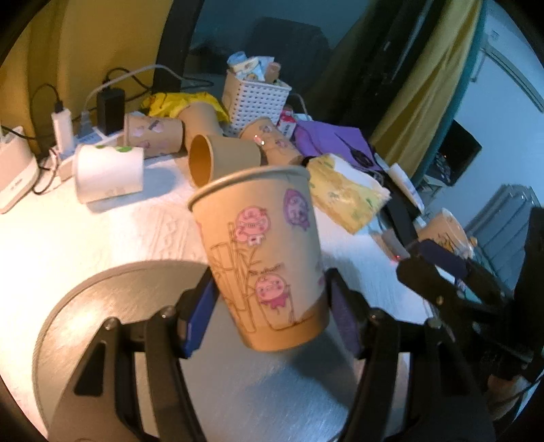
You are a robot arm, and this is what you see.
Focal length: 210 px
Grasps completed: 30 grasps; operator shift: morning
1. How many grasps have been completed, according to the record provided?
30 grasps
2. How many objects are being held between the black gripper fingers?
One object
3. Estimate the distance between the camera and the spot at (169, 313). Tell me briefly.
2.8 inches or so.
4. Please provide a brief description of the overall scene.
A black gripper holds a tapered, cup-like object decorated with pink and purple cartoon figures above a table. Behind it lie assorted cylindrical items, a white perforated basket, a yellow package and a purple item. Cables and a yellow curtain are also visible in the background.
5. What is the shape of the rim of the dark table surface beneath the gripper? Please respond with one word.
Round
